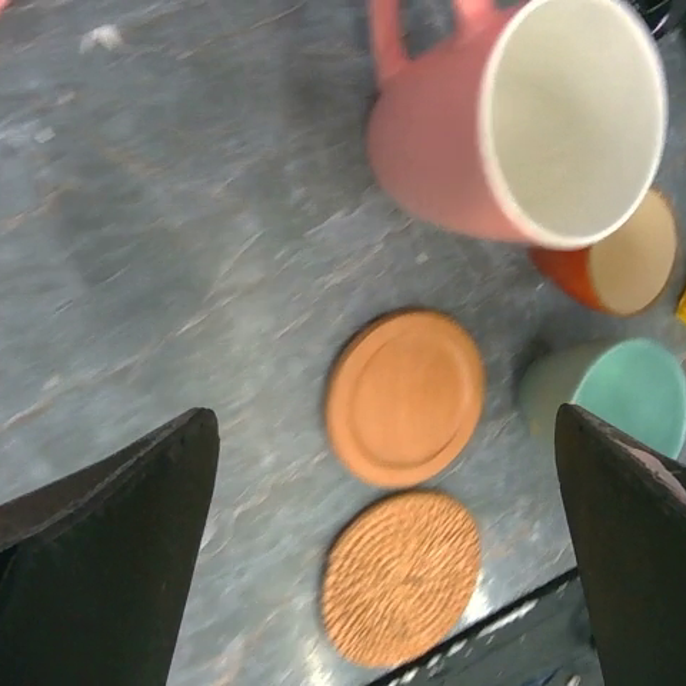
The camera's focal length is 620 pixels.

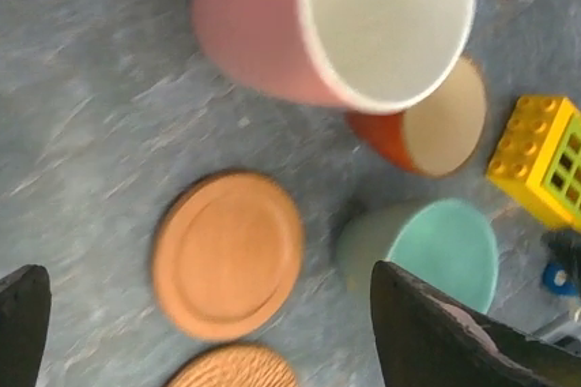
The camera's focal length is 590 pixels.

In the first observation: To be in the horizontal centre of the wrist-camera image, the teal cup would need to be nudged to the left.
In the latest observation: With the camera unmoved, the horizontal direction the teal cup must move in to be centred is left.
